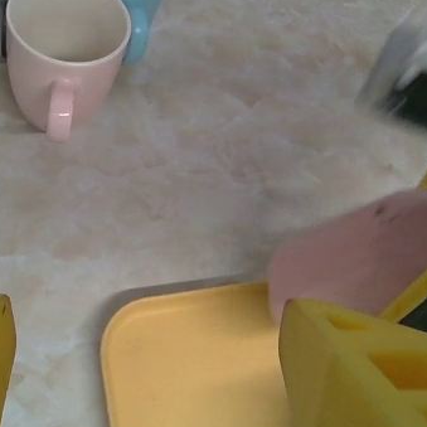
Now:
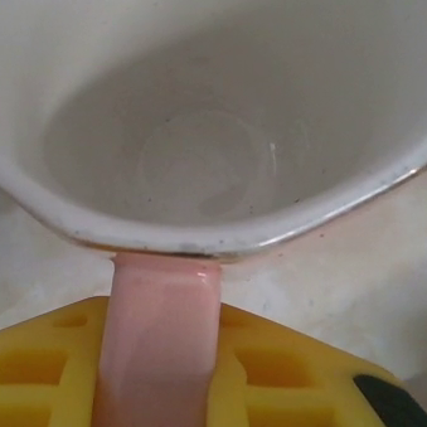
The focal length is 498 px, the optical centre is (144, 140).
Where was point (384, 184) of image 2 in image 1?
moved
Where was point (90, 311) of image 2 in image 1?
on the gripper
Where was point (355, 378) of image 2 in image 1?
on the gripper
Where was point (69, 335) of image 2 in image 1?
on the gripper
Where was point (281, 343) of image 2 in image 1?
on the gripper
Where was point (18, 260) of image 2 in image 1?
[167, 144]
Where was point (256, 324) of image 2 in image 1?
on the gripper
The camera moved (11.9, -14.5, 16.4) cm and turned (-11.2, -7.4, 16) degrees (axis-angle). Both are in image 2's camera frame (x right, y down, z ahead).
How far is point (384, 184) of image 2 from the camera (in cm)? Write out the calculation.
Match in image 1: it moved, so can't triangulate
Depth ≈ 5.4 cm
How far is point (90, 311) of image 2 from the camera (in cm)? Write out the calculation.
Match in image 1: it moves with the camera, so can't triangulate
Depth ≈ 8.2 cm
